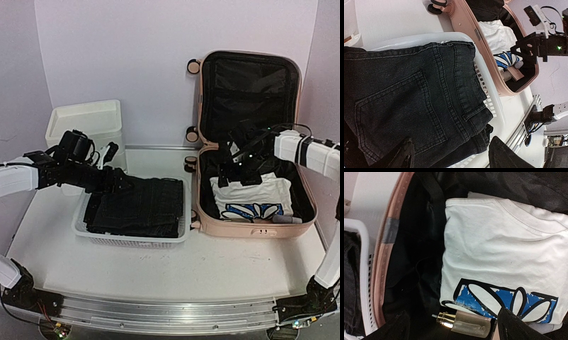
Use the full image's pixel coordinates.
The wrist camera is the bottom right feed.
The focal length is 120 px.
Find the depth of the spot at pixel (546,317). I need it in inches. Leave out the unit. 6.5
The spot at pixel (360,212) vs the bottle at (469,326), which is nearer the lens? bottle at (469,326)
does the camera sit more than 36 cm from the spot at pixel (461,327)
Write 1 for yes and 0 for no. 0
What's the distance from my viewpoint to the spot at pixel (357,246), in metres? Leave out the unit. 0.135
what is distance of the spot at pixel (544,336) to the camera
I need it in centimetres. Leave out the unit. 4.7
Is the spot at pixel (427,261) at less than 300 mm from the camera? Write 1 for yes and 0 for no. 1
